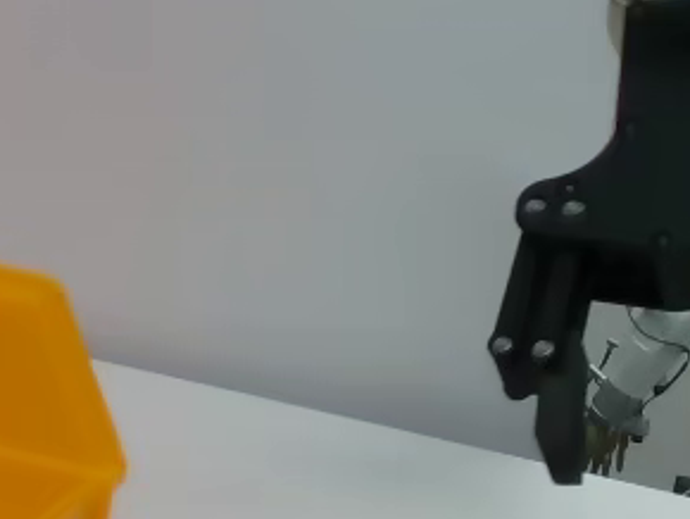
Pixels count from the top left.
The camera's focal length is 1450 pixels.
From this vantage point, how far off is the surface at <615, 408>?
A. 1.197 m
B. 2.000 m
B
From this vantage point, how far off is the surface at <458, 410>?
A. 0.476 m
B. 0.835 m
B
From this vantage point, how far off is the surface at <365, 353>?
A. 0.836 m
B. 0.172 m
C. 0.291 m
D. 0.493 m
A
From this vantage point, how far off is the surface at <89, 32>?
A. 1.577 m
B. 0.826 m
B
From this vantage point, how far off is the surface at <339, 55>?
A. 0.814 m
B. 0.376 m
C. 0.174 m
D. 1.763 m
A
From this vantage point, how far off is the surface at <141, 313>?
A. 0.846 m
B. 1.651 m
A
